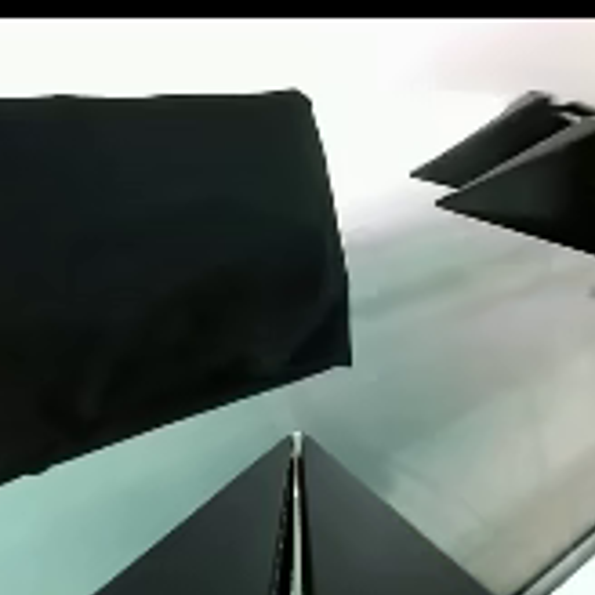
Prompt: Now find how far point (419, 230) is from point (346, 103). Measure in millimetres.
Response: 114

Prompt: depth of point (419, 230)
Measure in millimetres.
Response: 685

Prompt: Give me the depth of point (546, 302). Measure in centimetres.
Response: 78.5

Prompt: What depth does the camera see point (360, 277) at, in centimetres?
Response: 63.8

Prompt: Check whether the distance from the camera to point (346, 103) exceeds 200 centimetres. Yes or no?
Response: no

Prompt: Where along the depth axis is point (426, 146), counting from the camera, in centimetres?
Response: 70.4

